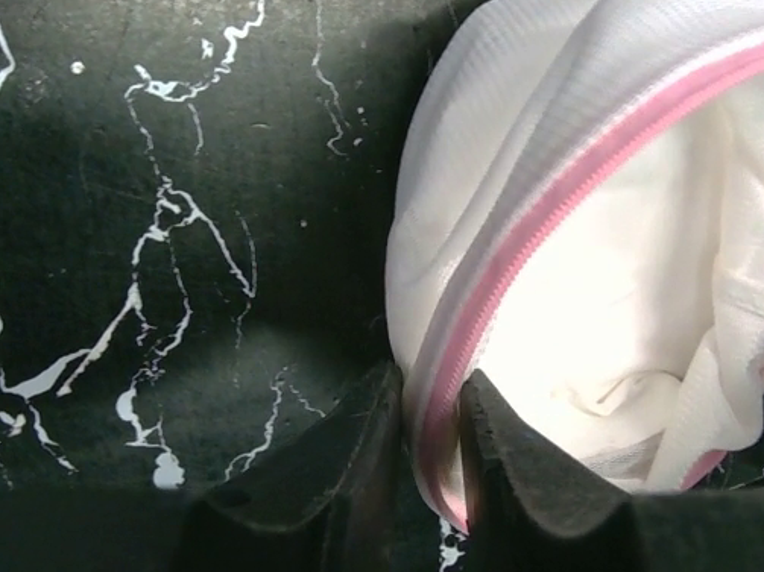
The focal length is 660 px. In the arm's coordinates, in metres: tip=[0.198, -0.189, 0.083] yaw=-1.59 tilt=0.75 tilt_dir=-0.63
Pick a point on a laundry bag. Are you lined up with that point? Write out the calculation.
Laundry bag: at (661, 164)
Where the gripper would land if lowered straight down: (327, 302)
Offset right in the image ≈ 0.099 m
Offset up in the image ≈ 0.042 m
Image right, in the arm's axes = (cos(yaw), sin(yaw)) = (cos(-1.59), sin(-1.59)) = (-0.019, -1.000)
Image up, in the arm's axes = (-sin(yaw), cos(yaw)) = (1.000, -0.019)
Move = offset right × image right + offset up × image up = 0.099 × (-0.019, -1.000) + 0.042 × (1.000, -0.019) = (0.040, -0.100) m
Target = tip + move = (0.198, -0.189) + (0.040, -0.100) = (0.238, -0.289) m
Length of the move = √(0.040² + (-0.100)²) = 0.108 m
Lined up (within 0.02 m)? 0.108 ≥ 0.02, so no
